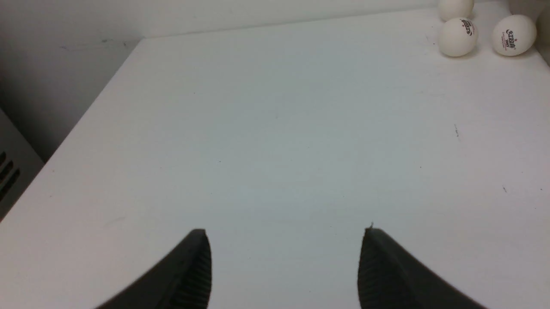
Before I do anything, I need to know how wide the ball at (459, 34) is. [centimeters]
roughly 3.8 cm
